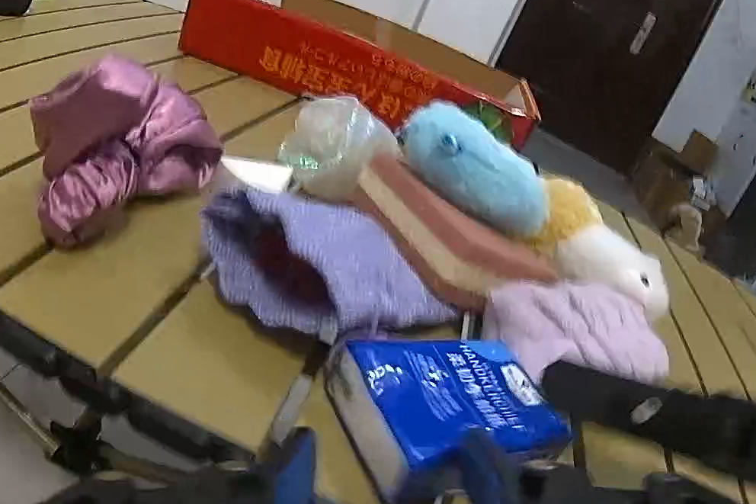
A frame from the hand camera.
(1) How far is it from the pink cloth at x=593, y=325 over to the blue plush at x=453, y=153? In metres, please. A rough figure will do.
Solution: ~0.10 m
(2) What is the longest measurement of the blue plush at x=453, y=153? In metres, please. A rough figure will do.
Solution: ~0.09 m
(3) From the red cardboard box at x=275, y=33, how far is the blue tissue pack at x=406, y=401? In metres, please. A rough figure will do.
Solution: ~0.39 m
